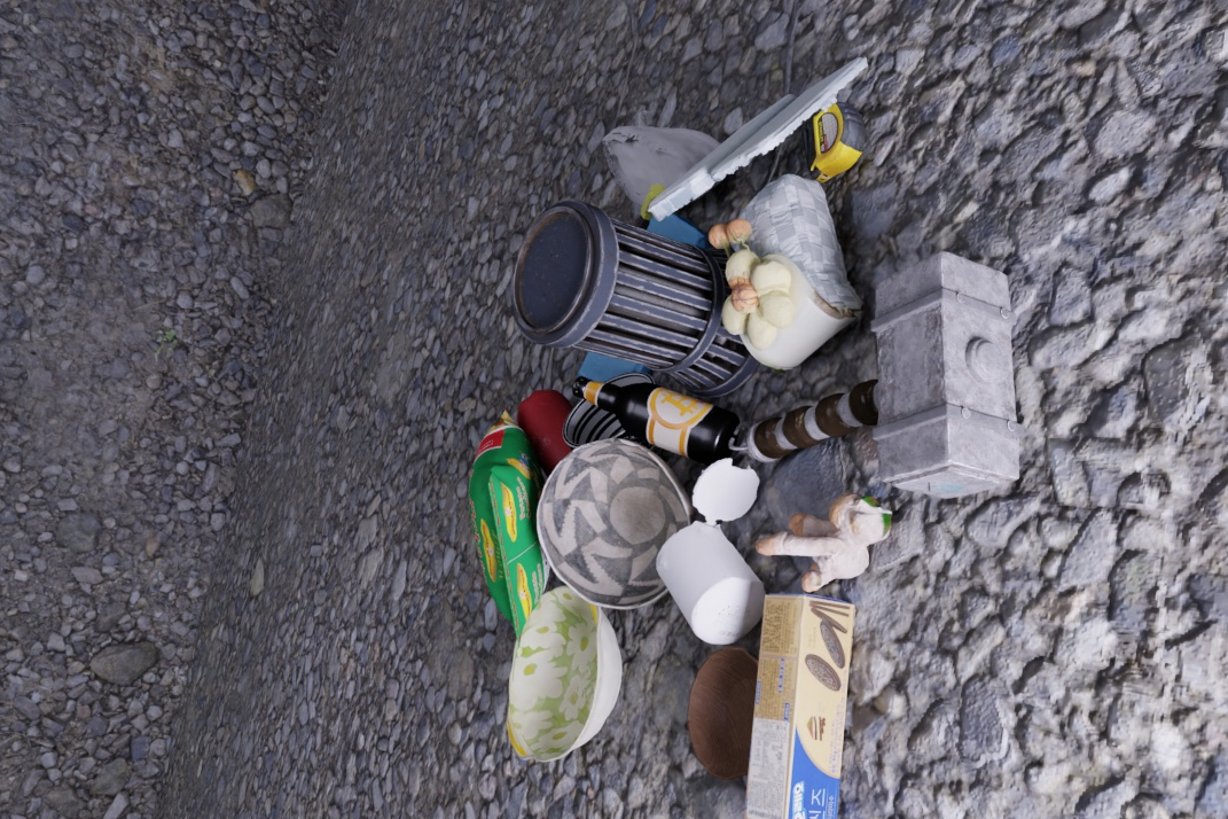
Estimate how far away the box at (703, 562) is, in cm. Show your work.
Endpoints: (716, 460), (727, 645)
Actual size ≈ 17.4 cm
Size in the image = sqrt((727 - 716)^2 + (645 - 460)^2) = 185 px
Focal length ≈ 1050 px
Depth = focal length * actual size / size in the image = 1050 * 17.4 / 185 = 98.8 cm
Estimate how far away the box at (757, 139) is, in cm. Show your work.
Endpoints: (650, 213), (867, 60)
Actual size ≈ 26.3 cm
Size in the image = sqrt((867 - 650)^2 + (213 - 60)^2) = 266 px
Depth = focal length * actual size / size in the image = 1050 * 26.3 / 266 = 103.8 cm
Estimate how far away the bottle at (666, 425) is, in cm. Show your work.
Endpoints: (574, 385), (733, 442)
Actual size ≈ 17.4 cm
Size in the image = sqrt((733 - 574)^2 + (442 - 385)^2) = 169 px
Depth = focal length * actual size / size in the image = 1050 * 17.4 / 169 = 108.1 cm
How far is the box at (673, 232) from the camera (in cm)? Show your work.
Endpoints: (684, 219), (606, 380)
Actual size ≈ 21.1 cm
Size in the image = sqrt((684 - 606)^2 + (380 - 219)^2) = 179 px
Depth = focal length * actual size / size in the image = 1050 * 21.1 / 179 = 123.8 cm
